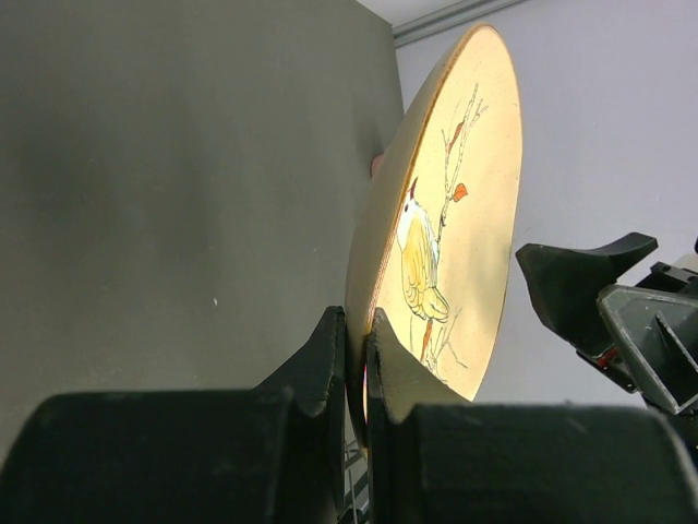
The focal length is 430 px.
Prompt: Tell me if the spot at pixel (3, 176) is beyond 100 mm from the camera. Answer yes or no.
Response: Yes.

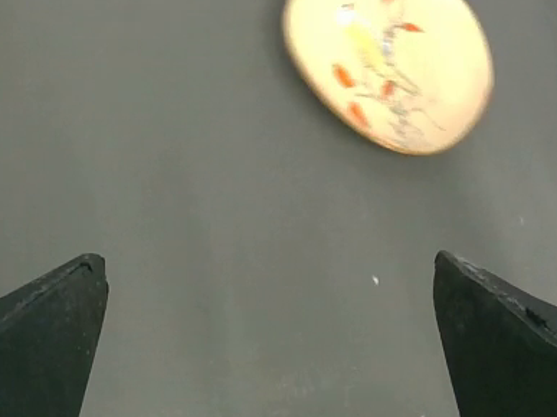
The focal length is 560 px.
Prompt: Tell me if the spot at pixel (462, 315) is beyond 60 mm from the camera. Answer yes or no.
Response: Yes.

